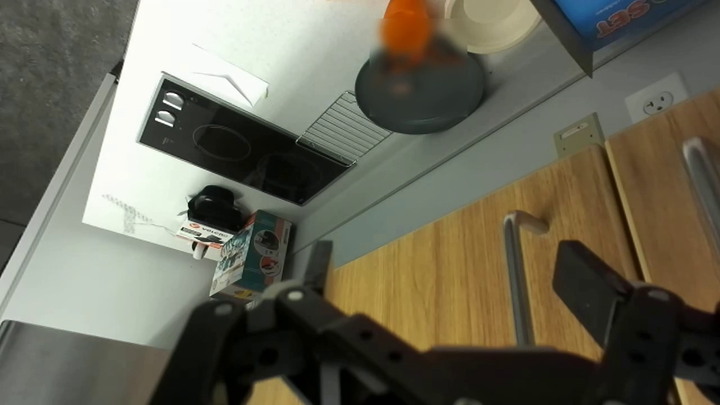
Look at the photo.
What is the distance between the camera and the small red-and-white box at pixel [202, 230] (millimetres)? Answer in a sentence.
In this image, the depth of the small red-and-white box at pixel [202, 230] is roughly 1337 mm.
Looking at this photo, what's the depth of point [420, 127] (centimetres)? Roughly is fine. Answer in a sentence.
The distance from the camera to point [420, 127] is 95 cm.
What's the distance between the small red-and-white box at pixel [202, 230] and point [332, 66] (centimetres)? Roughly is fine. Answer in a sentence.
Taking depth into account, the small red-and-white box at pixel [202, 230] and point [332, 66] are 77 cm apart.
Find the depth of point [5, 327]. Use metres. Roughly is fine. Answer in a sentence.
The z-distance from the camera to point [5, 327] is 0.39 m.
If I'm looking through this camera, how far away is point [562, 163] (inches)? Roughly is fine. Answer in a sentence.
From where the picture was taken, point [562, 163] is about 9 in away.
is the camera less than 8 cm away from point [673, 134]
no
